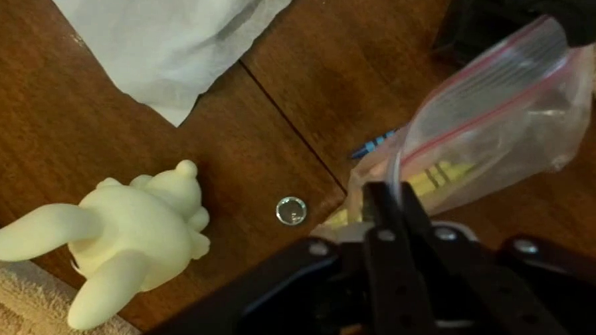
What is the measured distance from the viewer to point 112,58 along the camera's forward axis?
29.7cm

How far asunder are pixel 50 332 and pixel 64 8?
200mm

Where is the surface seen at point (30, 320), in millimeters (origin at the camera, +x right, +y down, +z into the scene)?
(-167, 95, 309)

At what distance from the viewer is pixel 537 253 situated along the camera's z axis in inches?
4.58

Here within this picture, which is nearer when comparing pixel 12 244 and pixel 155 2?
pixel 12 244

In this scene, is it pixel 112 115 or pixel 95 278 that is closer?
pixel 95 278

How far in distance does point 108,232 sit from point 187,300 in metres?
0.121

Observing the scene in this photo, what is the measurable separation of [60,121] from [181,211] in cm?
10.9

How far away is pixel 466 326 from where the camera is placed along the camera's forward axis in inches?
3.83

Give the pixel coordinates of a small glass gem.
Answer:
(290,210)

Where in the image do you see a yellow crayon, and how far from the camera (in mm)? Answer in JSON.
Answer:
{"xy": [439, 175], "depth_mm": 174}

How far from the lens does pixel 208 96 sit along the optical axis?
29.9 centimetres

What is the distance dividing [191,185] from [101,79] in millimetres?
91

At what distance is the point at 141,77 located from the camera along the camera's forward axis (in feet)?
0.949

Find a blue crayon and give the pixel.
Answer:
(373, 145)

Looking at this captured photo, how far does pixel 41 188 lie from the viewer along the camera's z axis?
12.66 inches

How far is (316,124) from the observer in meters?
0.296

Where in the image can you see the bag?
[552, 121]

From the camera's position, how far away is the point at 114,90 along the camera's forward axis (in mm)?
304

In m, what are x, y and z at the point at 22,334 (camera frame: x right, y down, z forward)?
(-0.173, 0.104, 0.311)

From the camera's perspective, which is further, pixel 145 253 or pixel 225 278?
pixel 225 278
